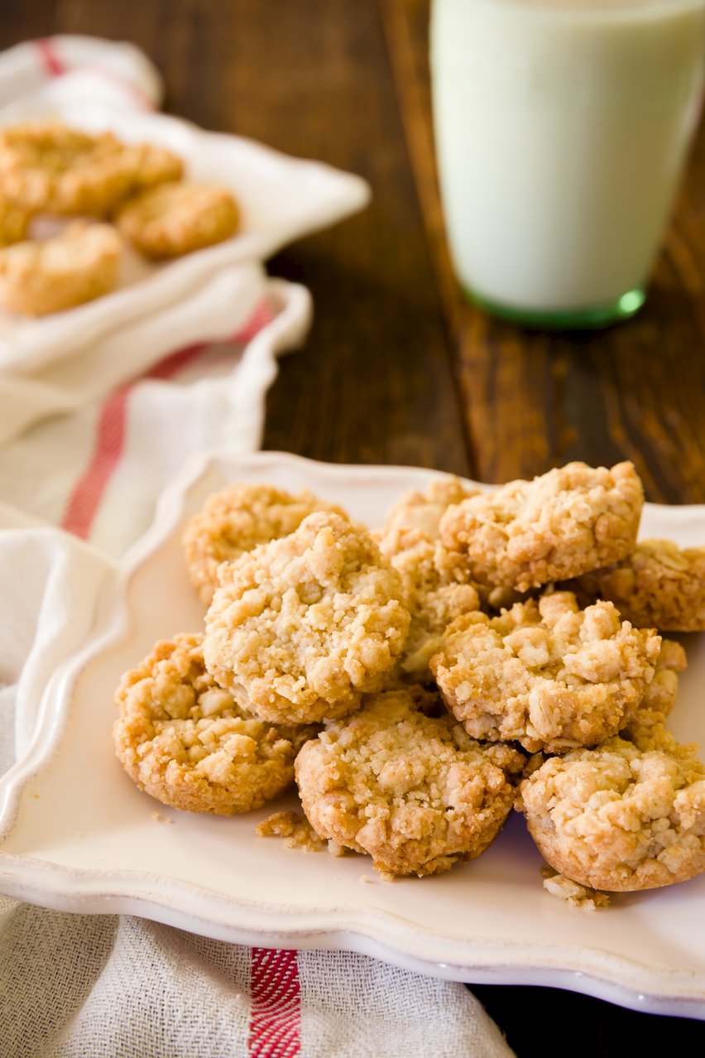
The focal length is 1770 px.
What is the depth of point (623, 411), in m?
0.608
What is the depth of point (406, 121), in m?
0.811
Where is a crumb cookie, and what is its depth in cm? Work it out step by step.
Location: (406, 786)
Opposite edges: (296, 763), (510, 807)
Apparent size = sqrt((510 - 296)^2 + (807 - 763)^2) = 218 px
Real size: about 4.9 cm
Depth = focal length * real size / apparent size = 1770 * 4.9 / 218 = 39.8 cm
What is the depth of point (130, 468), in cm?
57.2
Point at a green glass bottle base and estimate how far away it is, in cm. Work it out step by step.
Location: (564, 314)
Opposite edges: (469, 300), (643, 304)
Apparent size = sqrt((643 - 469)^2 + (304 - 300)^2) = 174 px
Real size: about 6.3 cm
Depth = focal length * real size / apparent size = 1770 * 6.3 / 174 = 64.1 cm
